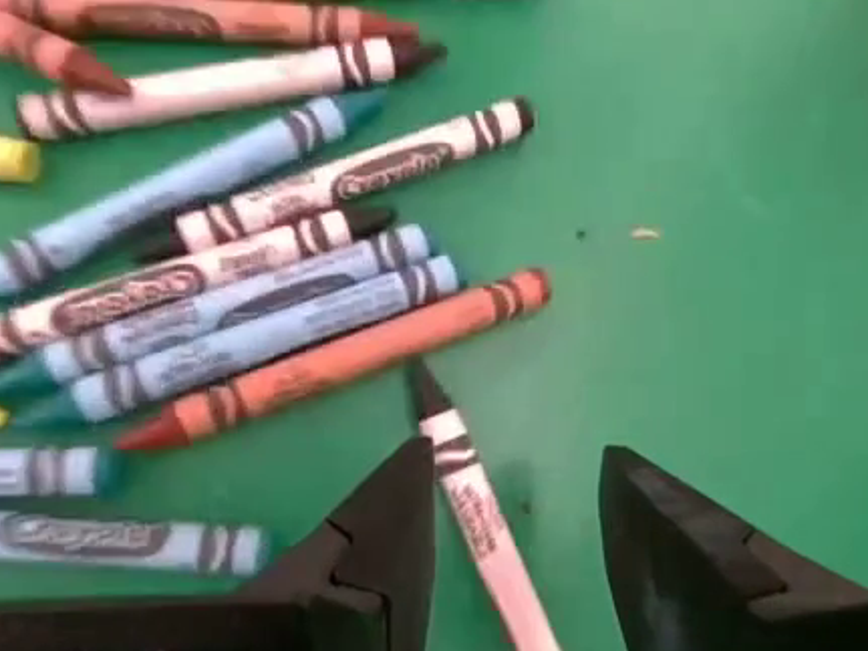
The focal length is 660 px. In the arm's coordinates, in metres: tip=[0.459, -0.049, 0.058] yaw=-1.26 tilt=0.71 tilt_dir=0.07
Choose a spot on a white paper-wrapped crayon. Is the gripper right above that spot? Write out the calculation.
White paper-wrapped crayon: pixel (492, 543)
Going straight down, the gripper lands at: (481, 493)
Gap right in the image: about 0.002 m
Gap up in the image: about -0.009 m
Image right, in the arm's axes = (cos(yaw), sin(yaw)) = (cos(-1.26), sin(-1.26)) = (0.306, -0.952)
Image up, in the arm's axes = (-sin(yaw), cos(yaw)) = (0.952, 0.306)
Move = gap right * image right + gap up * image up = 0.002 * (0.306, -0.952) + (-0.009) * (0.952, 0.306) = (-0.008, -0.005) m
Target = tip + move = (0.459, -0.049) + (-0.008, -0.005) = (0.451, -0.054) m
Length of the move = sqrt((-0.008)^2 + (-0.005)^2) = 0.009 m
Lined up (within 0.02 m)? 0.009 < 0.02, so yes
